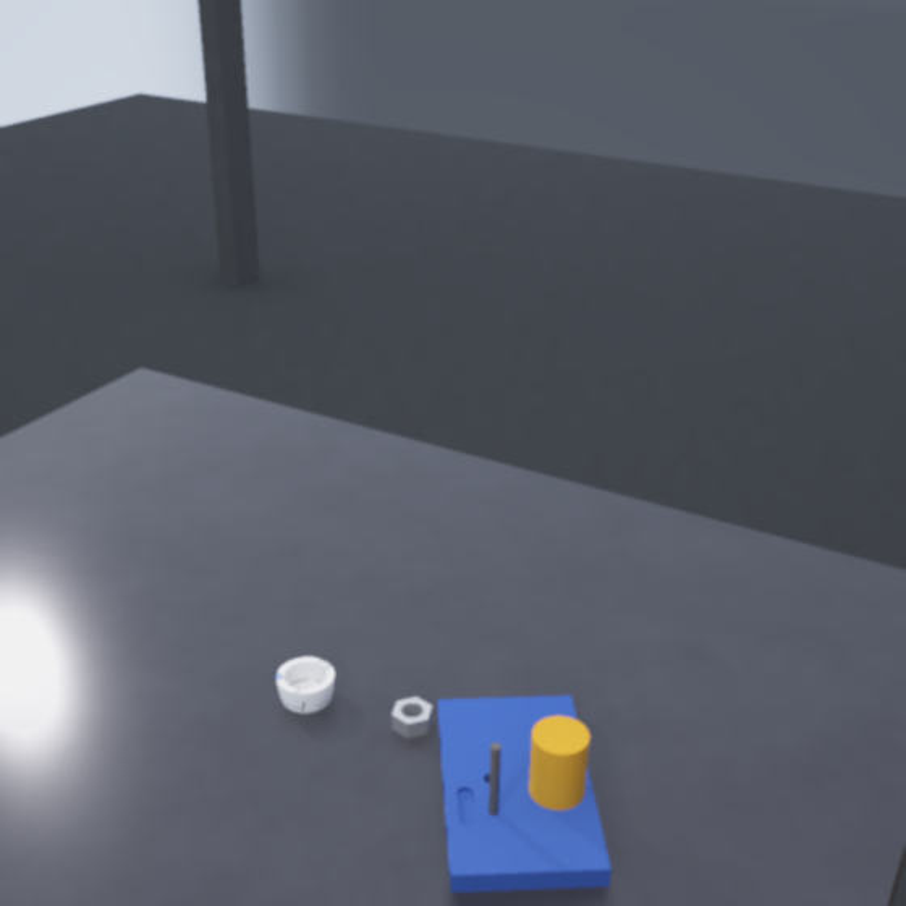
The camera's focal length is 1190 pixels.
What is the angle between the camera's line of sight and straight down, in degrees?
62
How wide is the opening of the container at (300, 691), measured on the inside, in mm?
32
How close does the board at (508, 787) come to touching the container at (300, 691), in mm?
79
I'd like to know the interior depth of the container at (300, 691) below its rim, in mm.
17
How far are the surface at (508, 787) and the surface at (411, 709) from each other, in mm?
109
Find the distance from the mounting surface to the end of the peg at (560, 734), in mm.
47
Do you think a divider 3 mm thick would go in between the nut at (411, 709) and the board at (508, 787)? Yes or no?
Yes
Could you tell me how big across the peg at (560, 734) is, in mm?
37
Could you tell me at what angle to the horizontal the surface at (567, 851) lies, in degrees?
0
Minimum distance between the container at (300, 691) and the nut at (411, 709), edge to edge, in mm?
51
